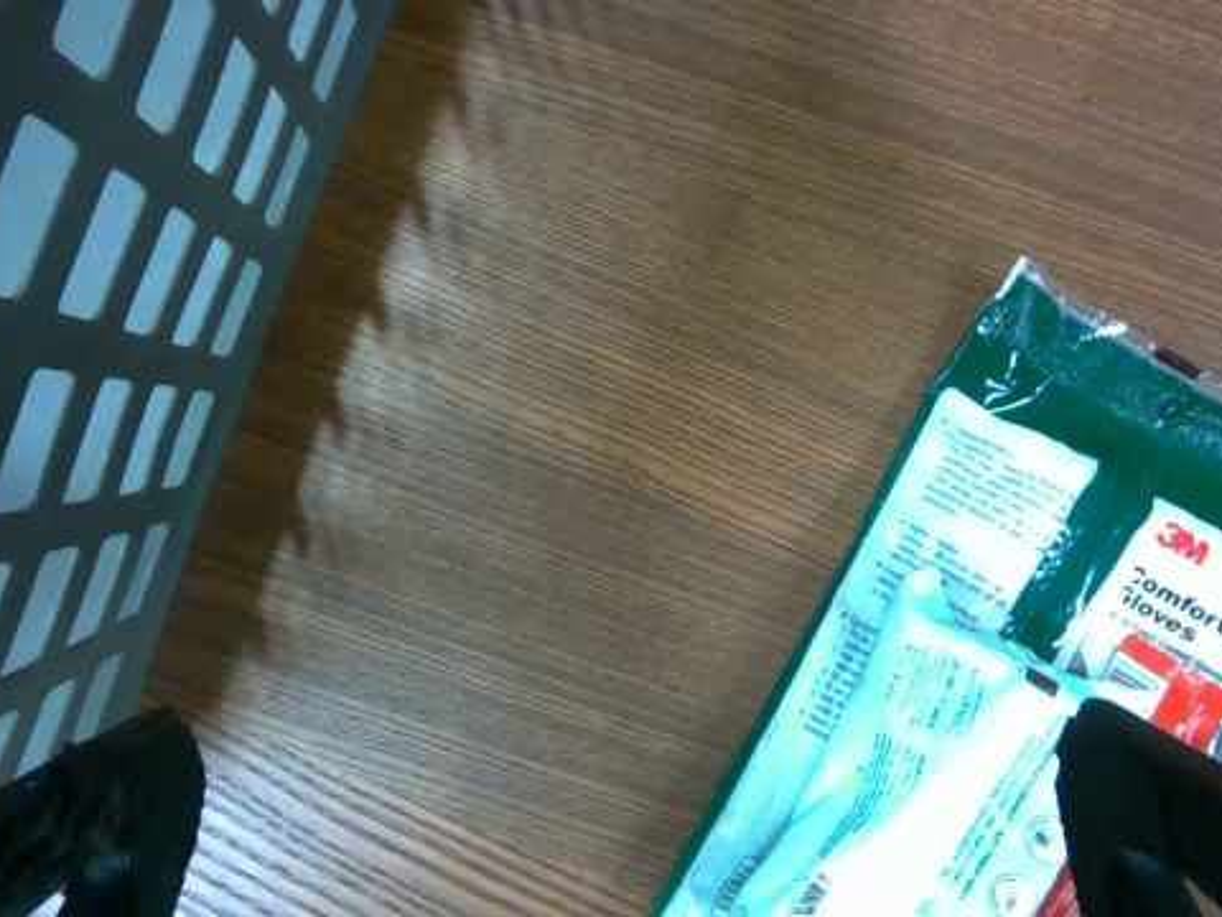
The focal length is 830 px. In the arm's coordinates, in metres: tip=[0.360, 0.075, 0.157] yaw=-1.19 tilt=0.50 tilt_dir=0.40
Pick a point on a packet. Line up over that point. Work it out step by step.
Packet: at (1129, 518)
Spot straight below the gripper: (629, 587)
Error right in the picture ≈ 0.153 m
Error up in the picture ≈ 0.025 m
Picture right, in the arm's axes = (cos(yaw), sin(yaw)) = (cos(-1.19), sin(-1.19)) = (0.372, -0.928)
Picture up, in the arm's axes = (-sin(yaw), cos(yaw)) = (0.928, 0.372)
Move = error right × picture right + error up × picture up = 0.153 × (0.372, -0.928) + 0.025 × (0.928, 0.372) = (0.080, -0.133) m
Goal = tip + move = (0.360, 0.075) + (0.080, -0.133) = (0.440, -0.058) m
Distance to move = √(0.080² + (-0.133)²) = 0.155 m
Lined up before moving (within 0.02 m)? 0.155 ≥ 0.02, so no
